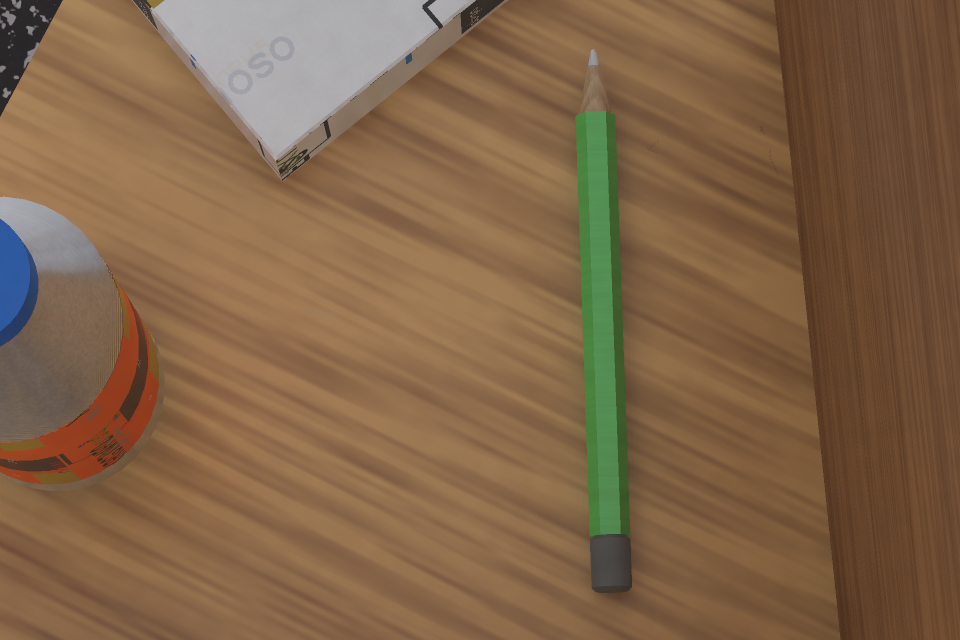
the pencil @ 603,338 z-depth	86.4 cm
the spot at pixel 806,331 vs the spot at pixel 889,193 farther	the spot at pixel 806,331
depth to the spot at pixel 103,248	88.0 cm
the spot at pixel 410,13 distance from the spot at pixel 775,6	10.0 cm
